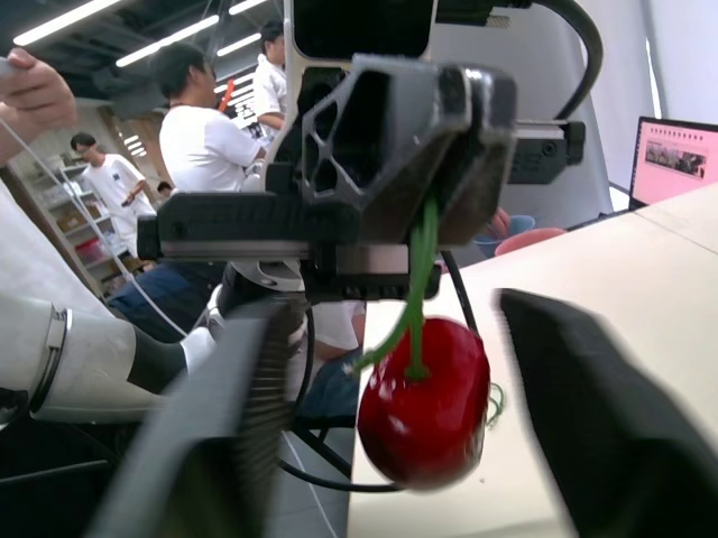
Query: How far does pixel (x=288, y=27) lie from the point of view of this shot (centimetres)? Reply in plain English.
Result: The range from the camera to pixel (x=288, y=27) is 13.8 centimeters.
Query: What's the distance from my viewpoint to pixel (x=615, y=354) (centimetres)? Reply in plain English.
Result: Looking through the camera, pixel (x=615, y=354) is about 6.9 centimeters away.
Query: Let me know the depth of pixel (x=356, y=71). Measure in centimetres. Reply in plain English.
Result: The camera's distance to pixel (x=356, y=71) comes out to 7.1 centimeters.
